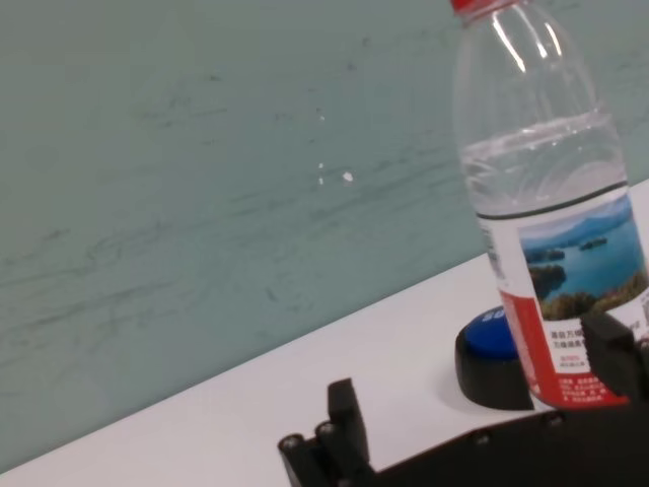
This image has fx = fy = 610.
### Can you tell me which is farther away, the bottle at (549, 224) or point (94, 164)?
point (94, 164)

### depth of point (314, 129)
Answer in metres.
about 0.548m

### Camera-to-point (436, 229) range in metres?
about 0.604m

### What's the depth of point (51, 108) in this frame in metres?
about 0.471m

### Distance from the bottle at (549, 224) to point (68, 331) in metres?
about 0.399m

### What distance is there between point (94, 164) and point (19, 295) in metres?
about 0.117m

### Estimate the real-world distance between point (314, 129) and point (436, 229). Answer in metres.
about 0.159m

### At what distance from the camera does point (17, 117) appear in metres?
about 0.464m

